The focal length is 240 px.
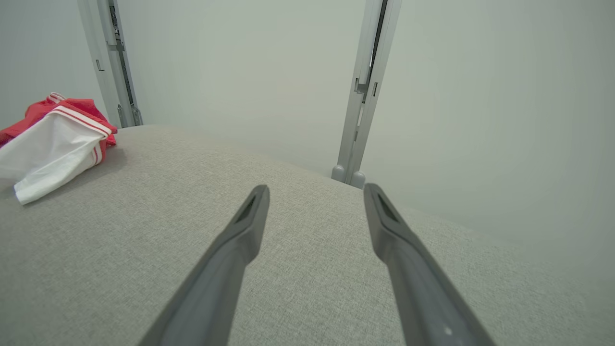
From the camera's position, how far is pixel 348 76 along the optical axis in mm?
631

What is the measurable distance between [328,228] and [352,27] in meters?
0.527

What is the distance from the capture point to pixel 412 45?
0.537 meters

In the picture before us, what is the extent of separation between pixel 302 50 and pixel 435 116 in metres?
0.392

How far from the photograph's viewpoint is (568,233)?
1.767ft

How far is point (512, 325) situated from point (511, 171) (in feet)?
1.555

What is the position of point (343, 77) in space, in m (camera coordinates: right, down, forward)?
(0.100, -0.258, 0.637)

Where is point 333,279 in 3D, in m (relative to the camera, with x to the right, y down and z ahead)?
(0.025, 0.103, 0.225)

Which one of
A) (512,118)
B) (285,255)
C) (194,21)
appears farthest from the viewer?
(194,21)

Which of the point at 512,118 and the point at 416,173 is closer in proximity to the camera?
the point at 512,118

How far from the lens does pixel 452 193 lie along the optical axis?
62.6cm

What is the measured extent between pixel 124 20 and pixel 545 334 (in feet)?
4.695

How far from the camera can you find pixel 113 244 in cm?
23.7

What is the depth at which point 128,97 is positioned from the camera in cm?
108.8

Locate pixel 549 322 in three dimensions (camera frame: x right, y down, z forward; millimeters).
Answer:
(233, 145, 211)

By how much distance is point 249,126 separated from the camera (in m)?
0.849

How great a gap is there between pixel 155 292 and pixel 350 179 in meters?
0.619

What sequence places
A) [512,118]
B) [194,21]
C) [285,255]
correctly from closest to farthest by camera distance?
[285,255] < [512,118] < [194,21]

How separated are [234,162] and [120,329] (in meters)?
0.285

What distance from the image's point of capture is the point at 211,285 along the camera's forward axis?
0.200ft

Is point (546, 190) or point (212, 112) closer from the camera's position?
point (546, 190)

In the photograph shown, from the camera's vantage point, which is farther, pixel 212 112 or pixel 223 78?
pixel 212 112

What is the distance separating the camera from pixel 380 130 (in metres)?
0.646
